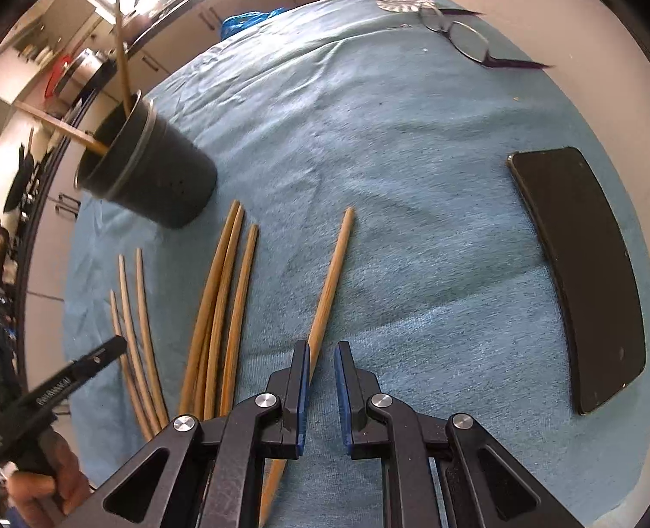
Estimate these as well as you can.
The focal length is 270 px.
(1) Estimate how far point column 485, row 210 lies from point column 374, row 403 in the physical scene. Answer in a sentence.
Solution: That's roughly 123 millimetres.
(2) Let me check the distance from point column 346, row 231 to point column 130, row 426. Tell me briefly.
Solution: Straight line: 270 millimetres.
(3) I want to know how far point column 130, row 426 is from the camera. Tell me briefly.
Solution: 170 millimetres from the camera.
(4) Is the distance from the camera to point column 374, row 403 greater than the distance to point column 415, row 212?
Solution: No
(5) Find the distance between point column 346, row 231 and the camera. Tell me briefly.
Solution: About 152 millimetres from the camera.
